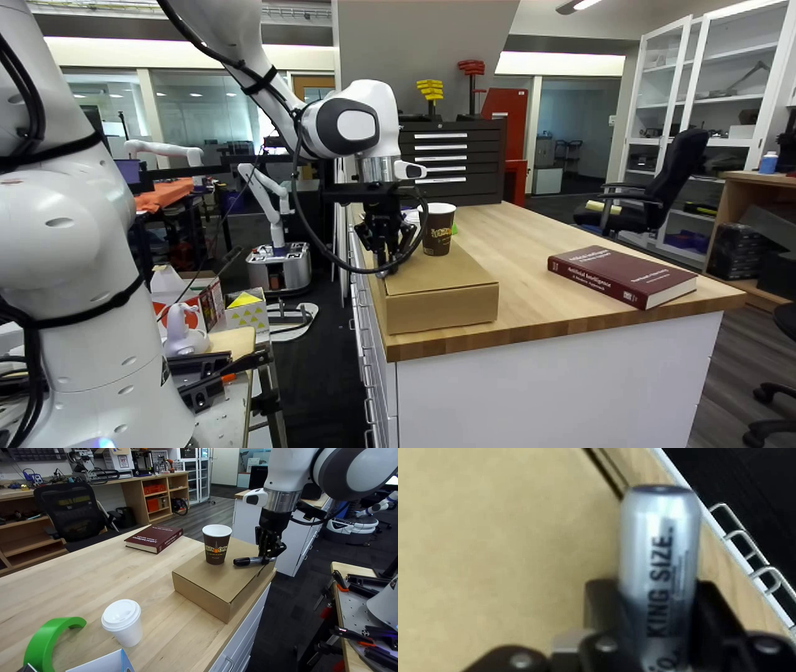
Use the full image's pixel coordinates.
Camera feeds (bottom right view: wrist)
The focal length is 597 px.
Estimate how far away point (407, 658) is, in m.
0.185
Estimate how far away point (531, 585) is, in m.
0.176
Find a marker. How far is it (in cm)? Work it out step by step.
Pixel: (660, 583)
Endpoints: (623, 602), (690, 605)
Apparent size = sqrt((690 - 623)^2 + (605 - 602)^2) = 67 px
Real size: about 1.7 cm
Distance = focal length * real size / apparent size = 597 * 1.7 / 67 = 15.1 cm
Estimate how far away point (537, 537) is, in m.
0.172
